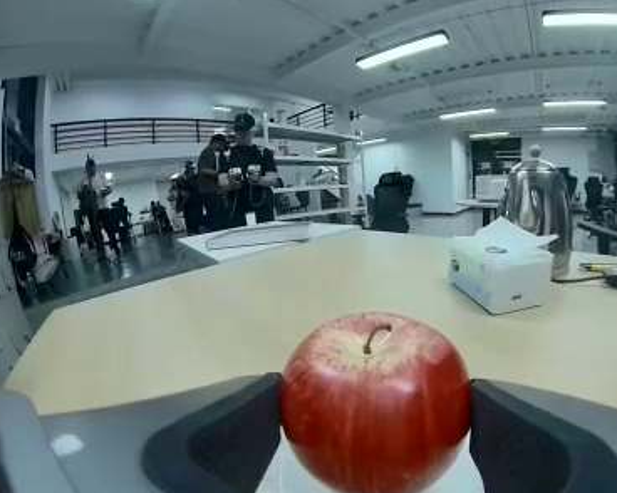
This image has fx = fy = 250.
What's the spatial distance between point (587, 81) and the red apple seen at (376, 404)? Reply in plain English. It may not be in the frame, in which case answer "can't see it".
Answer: Estimated: 5.75 meters.
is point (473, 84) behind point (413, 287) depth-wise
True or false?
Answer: true
